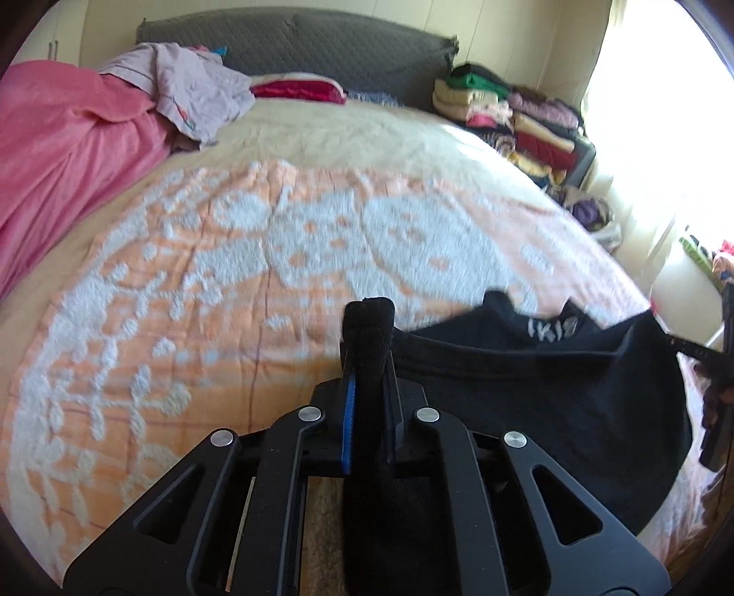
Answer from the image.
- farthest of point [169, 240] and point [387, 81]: point [387, 81]
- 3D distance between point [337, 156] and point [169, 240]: 37.2 cm
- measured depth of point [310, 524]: 10.7 cm
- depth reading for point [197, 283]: 20.9 cm
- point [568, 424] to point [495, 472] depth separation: 8.9 cm
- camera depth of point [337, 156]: 50.1 cm
